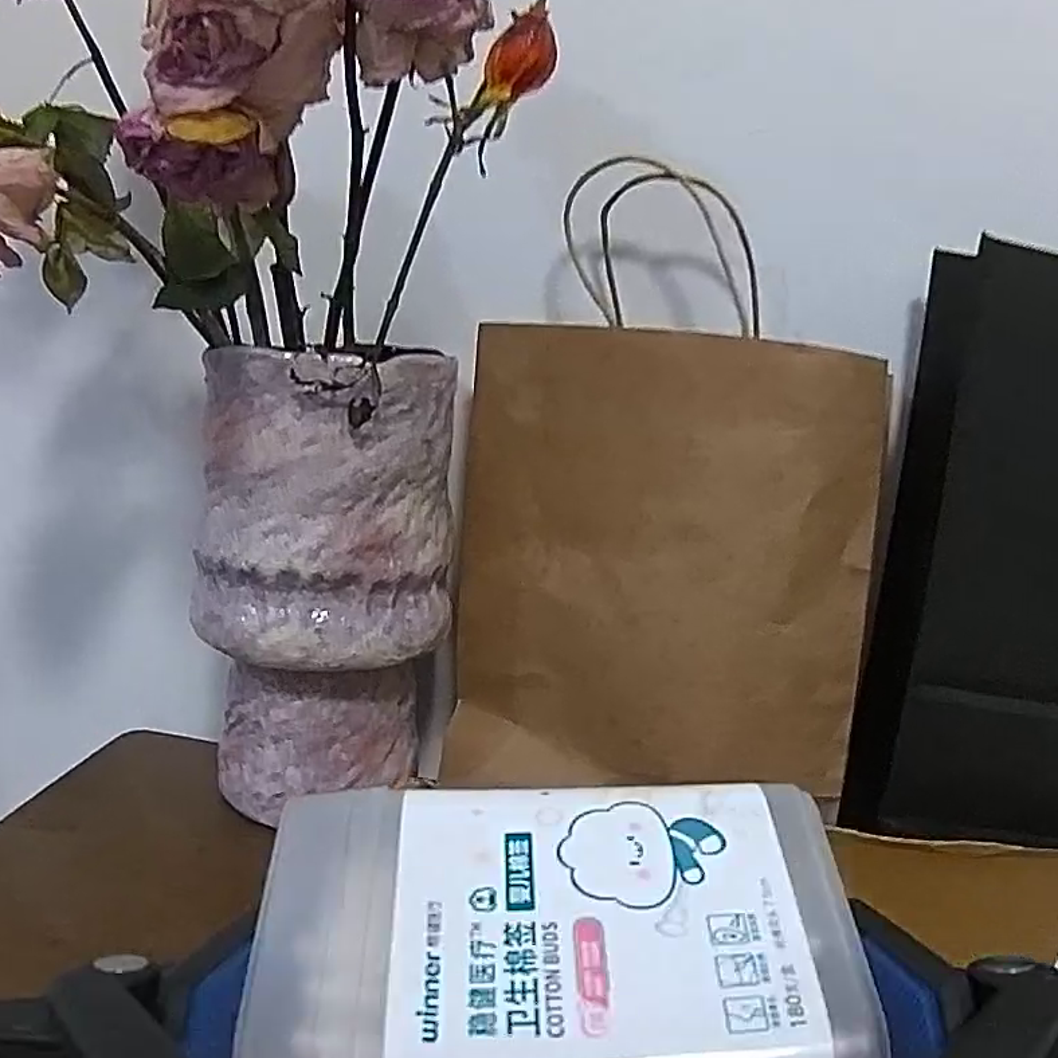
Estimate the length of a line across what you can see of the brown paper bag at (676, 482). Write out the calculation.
Actual size: about 20.4 cm
Opposite edges: (467, 466), (876, 499)
Size in pixels = sqrt((876 - 467)^2 + (499 - 466)^2) = 410 px
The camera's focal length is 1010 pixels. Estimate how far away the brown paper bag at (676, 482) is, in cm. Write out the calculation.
Distance from the camera = focal length * actual size / size in pixels = 1010 * 20.4 / 410 = 50.3 cm
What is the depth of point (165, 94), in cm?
30.0
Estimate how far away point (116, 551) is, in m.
0.595
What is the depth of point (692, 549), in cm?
47.1
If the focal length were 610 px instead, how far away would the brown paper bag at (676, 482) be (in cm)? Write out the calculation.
Distance from the camera = focal length * actual size / size in pixels = 610 * 20.4 / 410 = 30.4 cm
